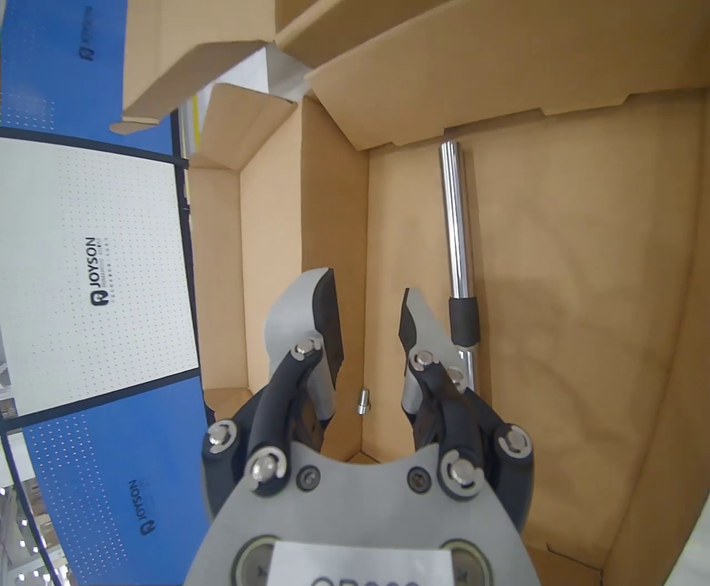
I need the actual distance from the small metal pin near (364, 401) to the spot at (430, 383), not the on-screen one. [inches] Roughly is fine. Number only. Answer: 8
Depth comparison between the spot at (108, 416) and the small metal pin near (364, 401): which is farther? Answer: spot at (108, 416)
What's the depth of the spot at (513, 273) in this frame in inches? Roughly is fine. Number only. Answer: 7
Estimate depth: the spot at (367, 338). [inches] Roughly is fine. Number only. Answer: 10
